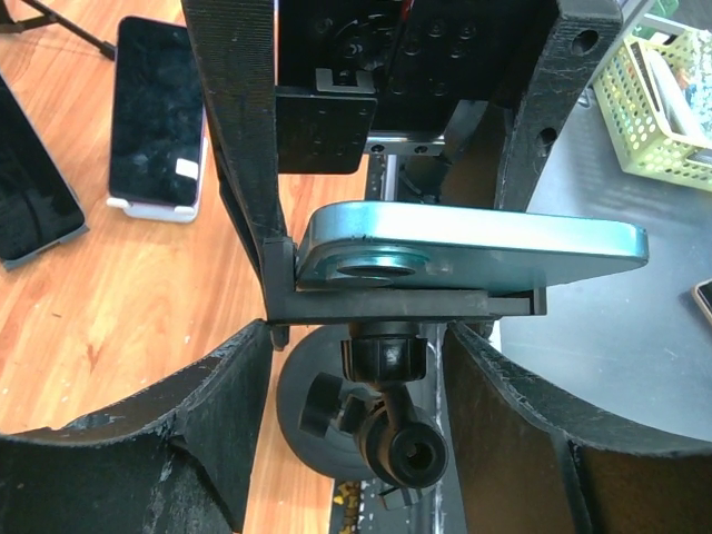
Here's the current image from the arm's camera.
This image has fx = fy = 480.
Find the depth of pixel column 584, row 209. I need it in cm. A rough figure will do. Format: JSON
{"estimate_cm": 61}
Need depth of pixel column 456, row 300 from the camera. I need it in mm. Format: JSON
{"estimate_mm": 141}
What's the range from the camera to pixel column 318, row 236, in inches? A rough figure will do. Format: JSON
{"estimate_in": 4}
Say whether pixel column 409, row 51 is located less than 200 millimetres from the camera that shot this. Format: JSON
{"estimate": true}
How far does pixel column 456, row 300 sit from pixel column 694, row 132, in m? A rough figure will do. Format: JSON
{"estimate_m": 0.74}
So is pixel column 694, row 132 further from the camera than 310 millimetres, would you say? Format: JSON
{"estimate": true}
